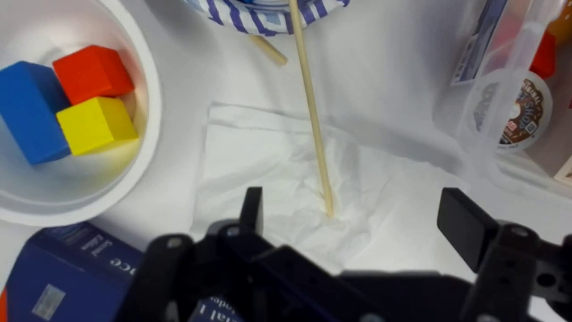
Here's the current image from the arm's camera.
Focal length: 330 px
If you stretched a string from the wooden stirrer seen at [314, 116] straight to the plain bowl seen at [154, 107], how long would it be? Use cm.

10.3 cm

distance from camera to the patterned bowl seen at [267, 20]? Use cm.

20.6 cm

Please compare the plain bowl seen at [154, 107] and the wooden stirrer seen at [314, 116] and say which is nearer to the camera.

The plain bowl

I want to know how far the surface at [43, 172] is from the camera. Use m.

0.219 m

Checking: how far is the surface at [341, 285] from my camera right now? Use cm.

8.1 cm

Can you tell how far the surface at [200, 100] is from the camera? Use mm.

244 mm

